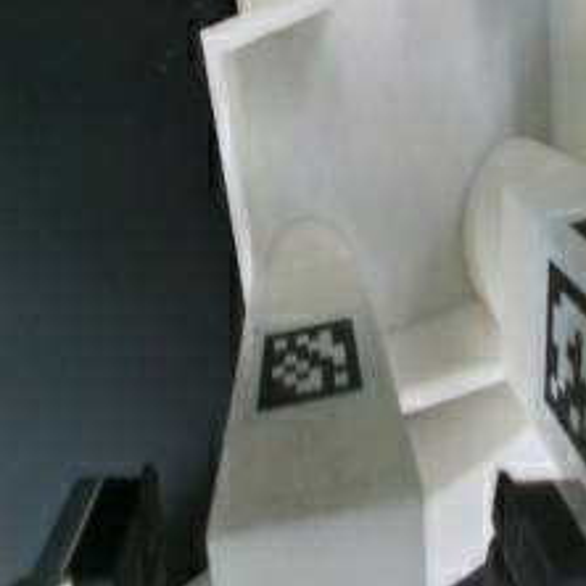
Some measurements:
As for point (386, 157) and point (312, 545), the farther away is point (386, 157).
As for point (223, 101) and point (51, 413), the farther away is point (51, 413).
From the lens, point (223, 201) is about 0.143 m away.
